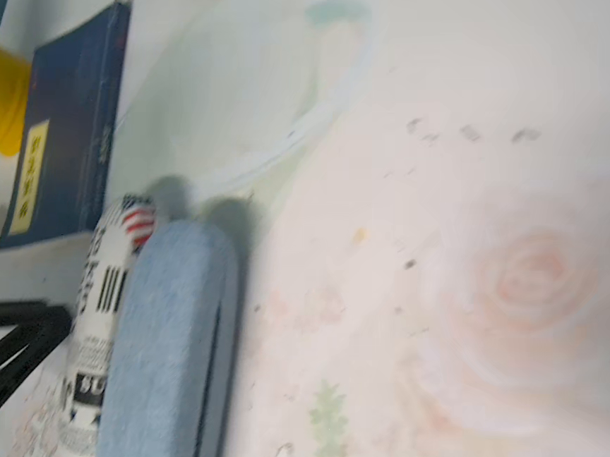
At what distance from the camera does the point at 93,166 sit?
412 millimetres

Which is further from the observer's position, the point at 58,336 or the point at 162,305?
the point at 58,336

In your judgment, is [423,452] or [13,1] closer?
[423,452]

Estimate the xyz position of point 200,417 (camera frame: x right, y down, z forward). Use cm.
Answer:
(-4.9, 8.8, 24.2)

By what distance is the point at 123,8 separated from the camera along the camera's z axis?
0.452 metres

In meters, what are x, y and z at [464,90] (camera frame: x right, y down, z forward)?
(0.075, -0.059, 0.215)

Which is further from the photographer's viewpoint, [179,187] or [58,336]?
[179,187]

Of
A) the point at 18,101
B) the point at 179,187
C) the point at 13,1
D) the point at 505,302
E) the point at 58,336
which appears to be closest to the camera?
the point at 505,302

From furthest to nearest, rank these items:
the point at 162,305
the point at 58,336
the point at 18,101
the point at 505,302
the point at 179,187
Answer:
the point at 18,101, the point at 179,187, the point at 58,336, the point at 162,305, the point at 505,302

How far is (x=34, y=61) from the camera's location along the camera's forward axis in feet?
1.742

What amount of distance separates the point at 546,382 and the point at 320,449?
4.30 inches

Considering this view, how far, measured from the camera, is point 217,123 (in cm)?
33.5

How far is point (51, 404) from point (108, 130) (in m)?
0.199

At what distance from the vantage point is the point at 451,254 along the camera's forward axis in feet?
0.649

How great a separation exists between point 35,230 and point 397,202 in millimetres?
339

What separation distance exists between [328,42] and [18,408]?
1.166 ft

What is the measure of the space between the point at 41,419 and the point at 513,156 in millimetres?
380

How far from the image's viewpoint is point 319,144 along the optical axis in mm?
269

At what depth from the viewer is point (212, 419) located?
24.9 centimetres

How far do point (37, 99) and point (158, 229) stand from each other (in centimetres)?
29.4

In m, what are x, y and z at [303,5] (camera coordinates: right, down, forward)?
(0.004, -0.124, 0.308)

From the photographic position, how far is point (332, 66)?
27.8 centimetres

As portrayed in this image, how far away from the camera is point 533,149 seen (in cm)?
18.5
